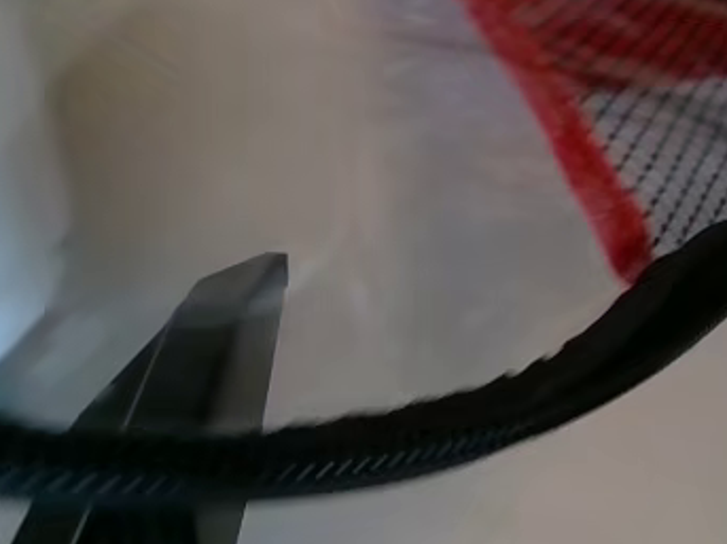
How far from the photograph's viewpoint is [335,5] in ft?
0.70

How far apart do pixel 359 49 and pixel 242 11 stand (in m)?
0.03

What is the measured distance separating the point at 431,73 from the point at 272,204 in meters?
0.06

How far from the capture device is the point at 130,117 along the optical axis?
197 mm

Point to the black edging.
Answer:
[624,352]

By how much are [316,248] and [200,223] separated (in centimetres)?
2.8

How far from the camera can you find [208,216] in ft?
0.66

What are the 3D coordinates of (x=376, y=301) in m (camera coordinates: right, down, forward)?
(0.004, 0.008, 0.212)

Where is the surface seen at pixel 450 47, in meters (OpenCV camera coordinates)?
(0.023, -0.060, 0.222)

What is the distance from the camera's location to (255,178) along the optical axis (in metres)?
0.21

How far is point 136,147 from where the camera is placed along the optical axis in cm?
19.7

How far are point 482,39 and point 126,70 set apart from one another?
9.1cm

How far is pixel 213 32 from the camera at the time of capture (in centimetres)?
20.5

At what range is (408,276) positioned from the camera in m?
0.22

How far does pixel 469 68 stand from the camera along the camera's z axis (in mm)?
223
